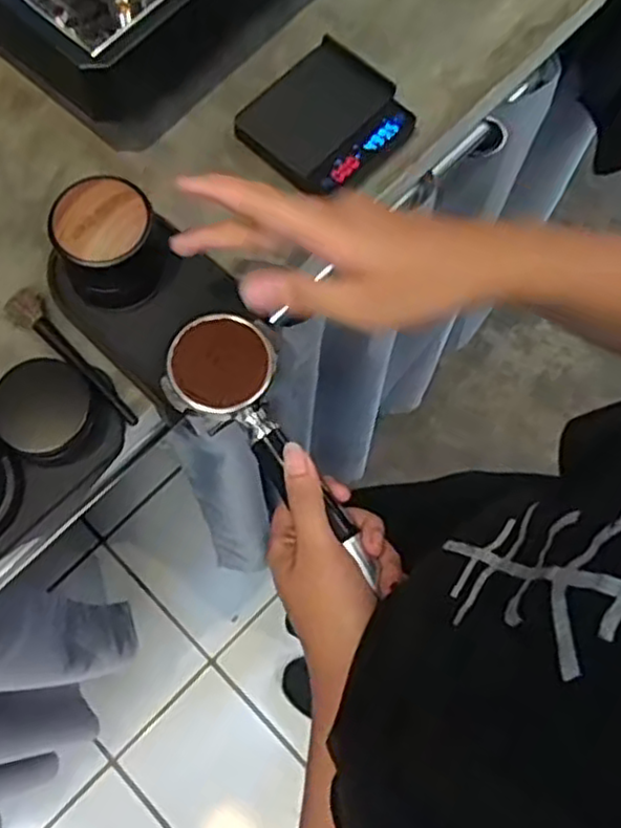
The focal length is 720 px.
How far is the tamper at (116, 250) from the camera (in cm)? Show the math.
Edge pixels: (109, 175), (109, 308)
Actual size parallel to the image plane ~ 8.8 cm
Size in the image = 308 - 175 = 133 px
Distance = focal length * actual size / size in the image = 720 * 8.8 / 133 = 47.6 cm
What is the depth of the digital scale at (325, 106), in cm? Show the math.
Edge pixels: (276, 170), (380, 73)
Actual size parallel to the image plane ~ 10.4 cm
Size in the image = sqrt((380 - 276)**2 + (170 - 73)**2) = 142 px
Distance = focal length * actual size / size in the image = 720 * 10.4 / 142 = 52.7 cm
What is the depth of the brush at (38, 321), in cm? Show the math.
Edge pixels: (12, 295), (138, 421)
Actual size parallel to the image plane ~ 12.0 cm
Size in the image = sqrt((138 - 12)**2 + (421 - 295)**2) = 178 px
Distance = focal length * actual size / size in the image = 720 * 12.0 / 178 = 48.5 cm
